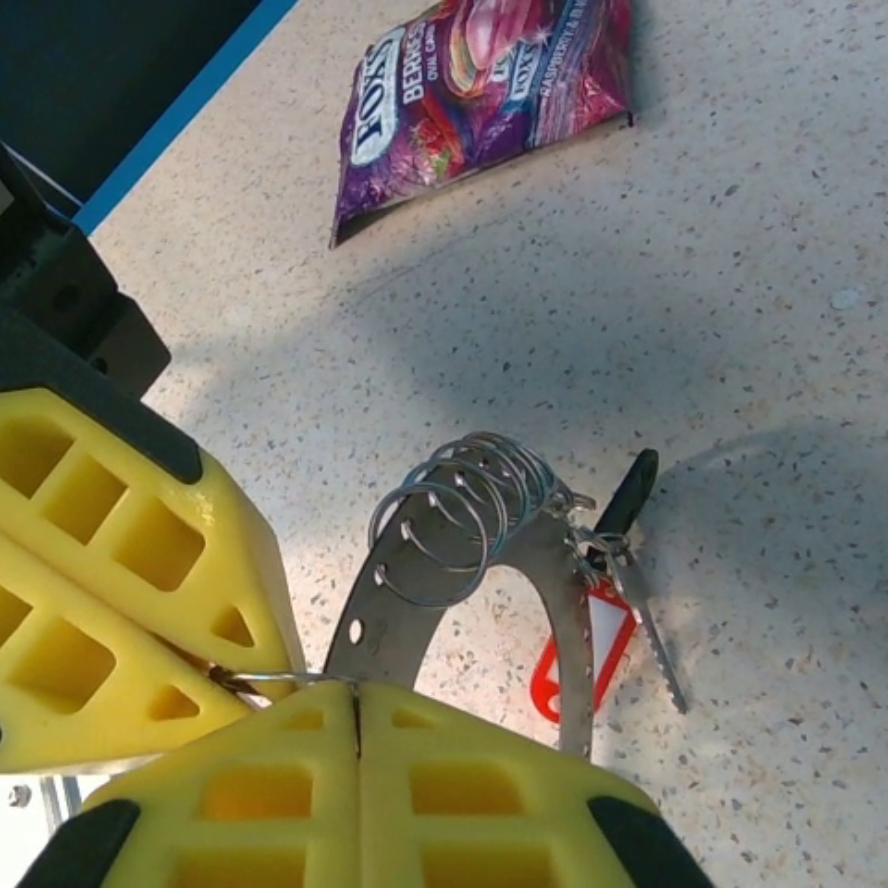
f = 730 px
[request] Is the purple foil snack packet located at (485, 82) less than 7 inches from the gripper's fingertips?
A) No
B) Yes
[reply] A
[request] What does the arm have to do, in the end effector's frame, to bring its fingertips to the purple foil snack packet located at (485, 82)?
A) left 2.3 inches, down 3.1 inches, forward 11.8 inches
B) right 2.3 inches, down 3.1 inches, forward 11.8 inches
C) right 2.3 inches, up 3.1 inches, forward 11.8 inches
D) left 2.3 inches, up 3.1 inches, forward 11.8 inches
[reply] C
